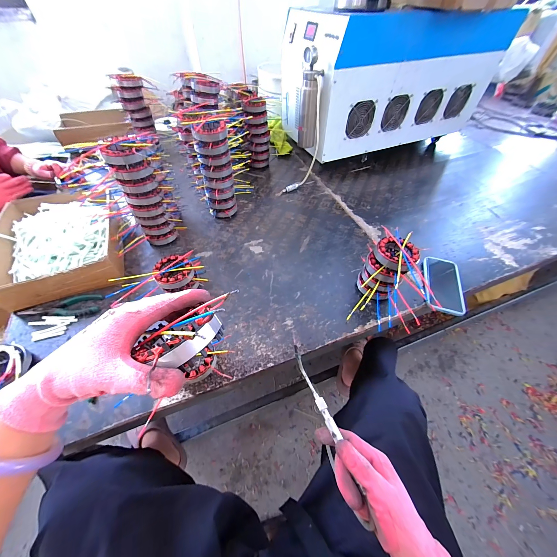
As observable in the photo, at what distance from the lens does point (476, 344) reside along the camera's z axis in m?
1.048

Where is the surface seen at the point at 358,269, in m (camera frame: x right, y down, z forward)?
(0.211, -0.025, 0.620)

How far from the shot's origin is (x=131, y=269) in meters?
0.615

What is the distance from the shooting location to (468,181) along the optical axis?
99.6 centimetres

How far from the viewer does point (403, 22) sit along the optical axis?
693mm

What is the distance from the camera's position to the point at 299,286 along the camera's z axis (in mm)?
592

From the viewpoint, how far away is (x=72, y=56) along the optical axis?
134.0 cm

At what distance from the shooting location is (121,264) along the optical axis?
59.5 centimetres

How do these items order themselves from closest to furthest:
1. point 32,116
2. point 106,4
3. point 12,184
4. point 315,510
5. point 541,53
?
1. point 315,510
2. point 12,184
3. point 32,116
4. point 106,4
5. point 541,53

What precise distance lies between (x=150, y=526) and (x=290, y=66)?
50.39 inches

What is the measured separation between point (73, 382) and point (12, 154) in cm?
116.7

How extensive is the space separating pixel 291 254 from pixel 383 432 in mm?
442

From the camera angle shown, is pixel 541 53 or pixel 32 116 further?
pixel 541 53

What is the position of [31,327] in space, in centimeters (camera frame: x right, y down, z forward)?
(-53.2, 10.6, 50.6)

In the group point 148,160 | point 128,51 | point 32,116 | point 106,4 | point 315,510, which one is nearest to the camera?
point 315,510

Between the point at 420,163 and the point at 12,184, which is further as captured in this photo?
the point at 420,163

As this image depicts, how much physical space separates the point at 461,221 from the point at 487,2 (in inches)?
23.48

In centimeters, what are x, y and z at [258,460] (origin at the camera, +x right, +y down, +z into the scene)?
(-6.7, 62.8, 81.3)

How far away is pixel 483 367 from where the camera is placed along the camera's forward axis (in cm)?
98.2

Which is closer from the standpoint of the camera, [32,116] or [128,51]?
[32,116]

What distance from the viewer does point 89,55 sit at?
1.364 metres

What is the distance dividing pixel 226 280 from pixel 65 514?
0.444 meters

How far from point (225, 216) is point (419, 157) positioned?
3.036ft
